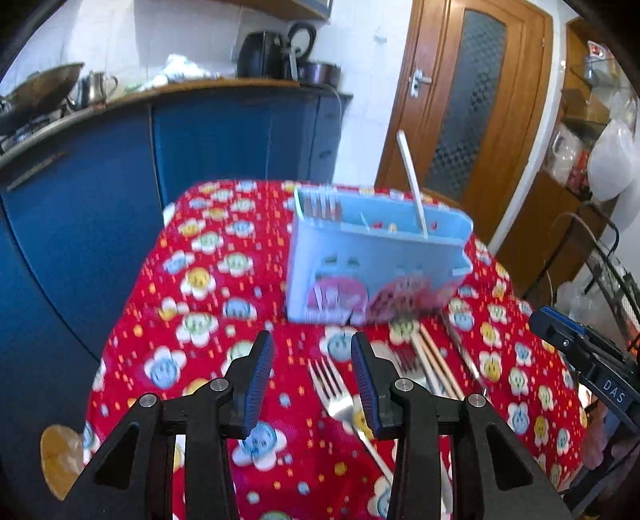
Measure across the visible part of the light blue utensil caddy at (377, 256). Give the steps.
Real size ~ 13.0 cm
Endpoints: (368, 191), (387, 322)
Size in pixels = sqrt((387 - 368)**2 + (322 - 191)**2) = 132 px
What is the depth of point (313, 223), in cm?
16.5
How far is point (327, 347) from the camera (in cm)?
21.5
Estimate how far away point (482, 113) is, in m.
0.914
